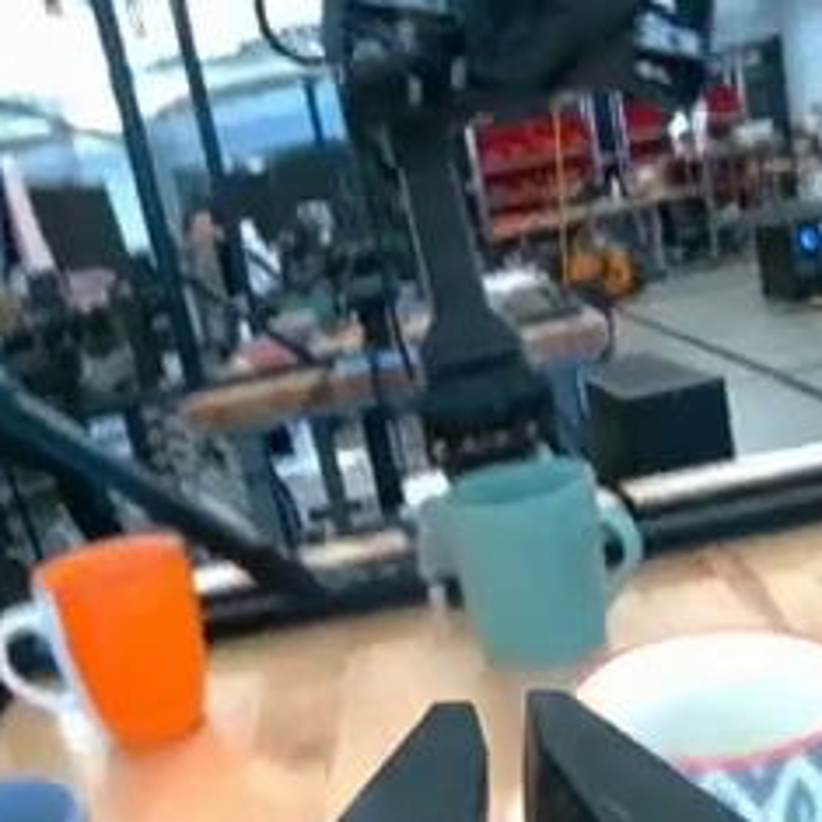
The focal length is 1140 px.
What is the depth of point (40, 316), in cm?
227.8
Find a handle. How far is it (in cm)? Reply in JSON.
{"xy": [19, 624], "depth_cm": 62.5}
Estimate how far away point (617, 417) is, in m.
2.785
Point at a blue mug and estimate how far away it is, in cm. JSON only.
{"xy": [533, 522], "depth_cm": 59.4}
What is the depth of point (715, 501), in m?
0.798
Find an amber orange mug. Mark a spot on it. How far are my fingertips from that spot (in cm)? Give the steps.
Where the fingertips would meet: pixel (485, 765), depth ≈ 10.9 cm
Amber orange mug: pixel (113, 613), depth ≈ 60.3 cm
Forward = object depth - fingertip depth = 60.3 - 10.9 = 49.4 cm
Right of the fingertips ≈ -15.0 cm
Down from the fingertips ≈ 0.4 cm
Total distance = √(forward² + right² + down²) = √(49.4² + (-15.0)² + 0.4²) = 51.6 cm
